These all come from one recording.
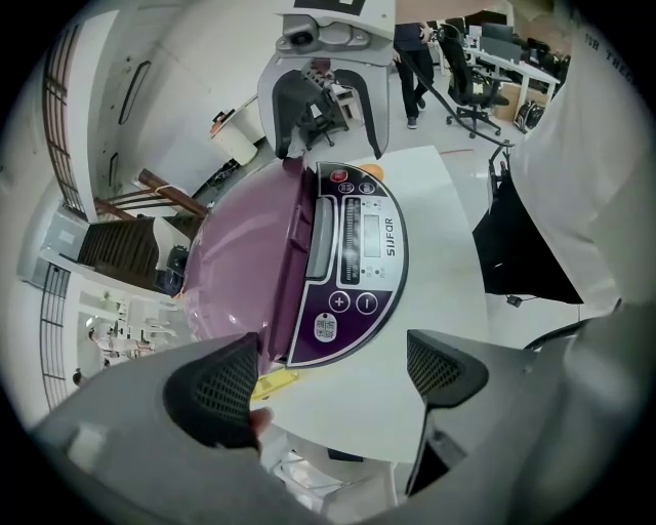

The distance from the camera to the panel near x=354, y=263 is 11.9 centimeters.
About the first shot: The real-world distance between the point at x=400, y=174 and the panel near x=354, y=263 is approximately 39.0 centimeters.
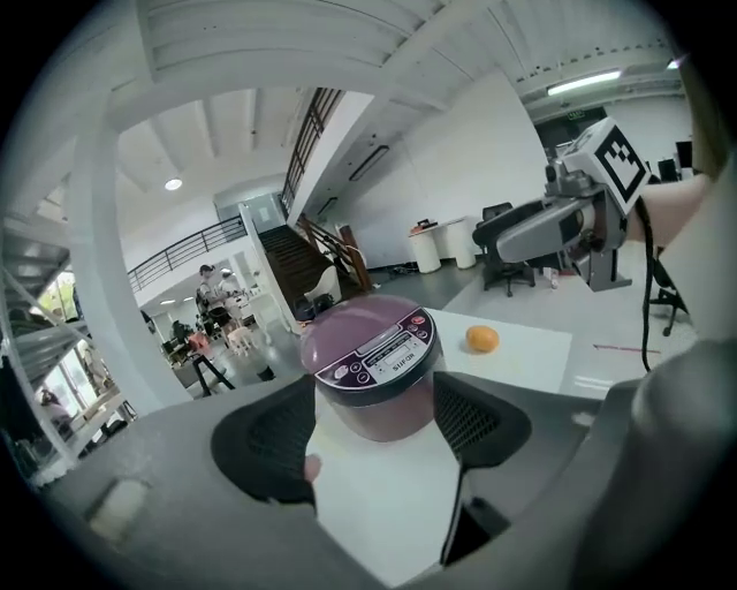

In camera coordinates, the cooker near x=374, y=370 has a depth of 21.9 centimeters.
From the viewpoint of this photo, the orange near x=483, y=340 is 39.7 centimeters away.
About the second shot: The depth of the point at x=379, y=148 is 229.2 centimeters.
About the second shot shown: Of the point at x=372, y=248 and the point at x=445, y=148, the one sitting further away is the point at x=372, y=248.
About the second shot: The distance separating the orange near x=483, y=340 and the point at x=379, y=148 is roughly 303.8 centimeters.
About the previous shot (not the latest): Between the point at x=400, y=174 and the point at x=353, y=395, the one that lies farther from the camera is the point at x=400, y=174.
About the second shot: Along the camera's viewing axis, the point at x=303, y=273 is 375.8 centimeters out.
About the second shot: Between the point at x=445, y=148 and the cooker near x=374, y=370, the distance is 308.2 centimeters.
